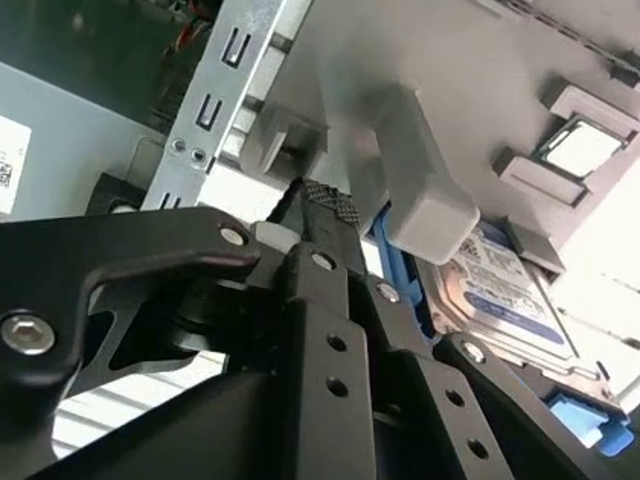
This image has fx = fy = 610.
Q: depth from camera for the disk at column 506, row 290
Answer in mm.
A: about 322 mm
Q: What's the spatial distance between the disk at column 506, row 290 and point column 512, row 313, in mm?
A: about 21 mm
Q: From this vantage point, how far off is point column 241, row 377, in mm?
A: about 87 mm
